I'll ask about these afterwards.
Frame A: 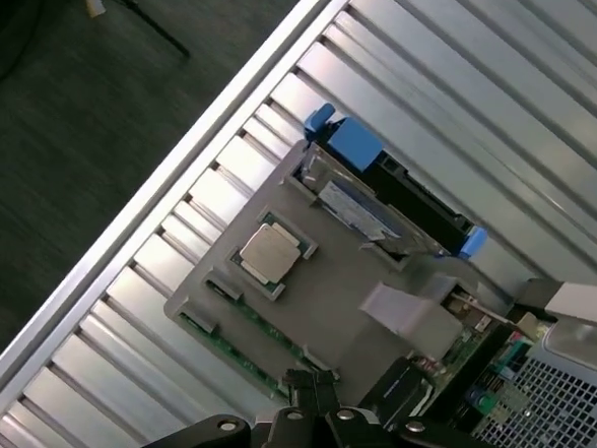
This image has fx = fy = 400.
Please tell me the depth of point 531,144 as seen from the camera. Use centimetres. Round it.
Approximately 39 centimetres
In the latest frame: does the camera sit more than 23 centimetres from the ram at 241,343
Yes
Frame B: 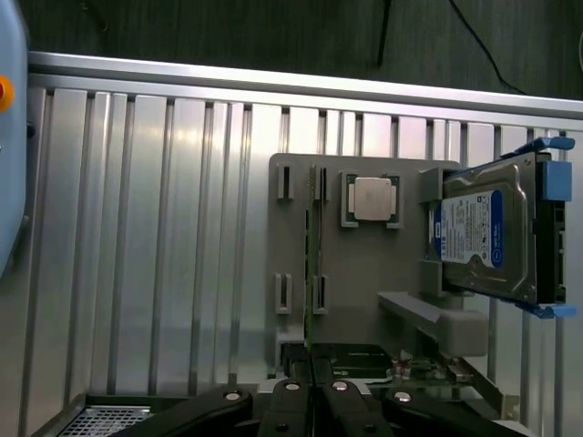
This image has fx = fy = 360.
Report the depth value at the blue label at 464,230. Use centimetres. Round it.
Approximately 31 centimetres
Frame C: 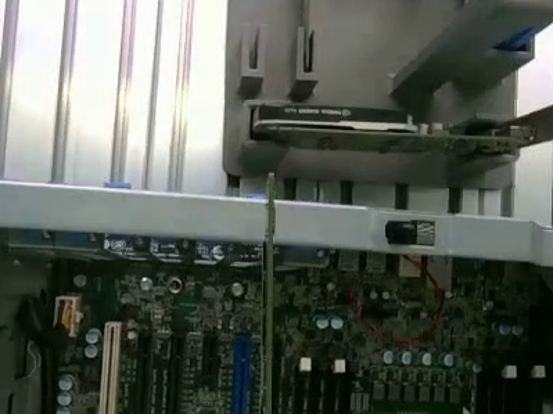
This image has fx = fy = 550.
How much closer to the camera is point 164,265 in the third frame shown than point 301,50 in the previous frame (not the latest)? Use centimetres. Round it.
91 centimetres
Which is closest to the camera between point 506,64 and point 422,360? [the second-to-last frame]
Point 422,360
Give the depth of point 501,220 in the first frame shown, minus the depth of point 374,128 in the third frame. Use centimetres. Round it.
7 centimetres
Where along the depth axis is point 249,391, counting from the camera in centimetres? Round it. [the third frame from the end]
Approximately 36 centimetres
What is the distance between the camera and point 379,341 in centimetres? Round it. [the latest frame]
Approximately 36 centimetres
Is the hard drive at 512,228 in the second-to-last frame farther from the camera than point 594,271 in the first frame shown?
No
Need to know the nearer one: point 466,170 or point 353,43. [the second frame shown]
Point 466,170
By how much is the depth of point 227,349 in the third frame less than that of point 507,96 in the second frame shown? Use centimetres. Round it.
6 centimetres
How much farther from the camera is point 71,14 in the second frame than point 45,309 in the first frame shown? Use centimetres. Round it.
83 centimetres
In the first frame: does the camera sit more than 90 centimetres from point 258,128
No
